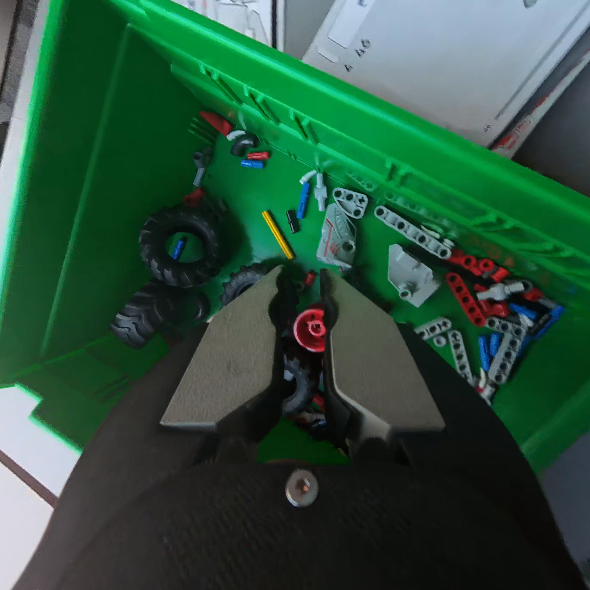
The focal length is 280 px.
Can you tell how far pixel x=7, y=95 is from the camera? Roughly 24.7 centimeters.
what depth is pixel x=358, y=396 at I'd estimate 7.0 centimeters.
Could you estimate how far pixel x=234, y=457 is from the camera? The depth is 5.8 centimeters.
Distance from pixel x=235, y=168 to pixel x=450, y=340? Roughly 19.5 centimeters.
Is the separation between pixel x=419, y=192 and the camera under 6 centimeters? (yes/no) no
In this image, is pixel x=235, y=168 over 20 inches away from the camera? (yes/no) no
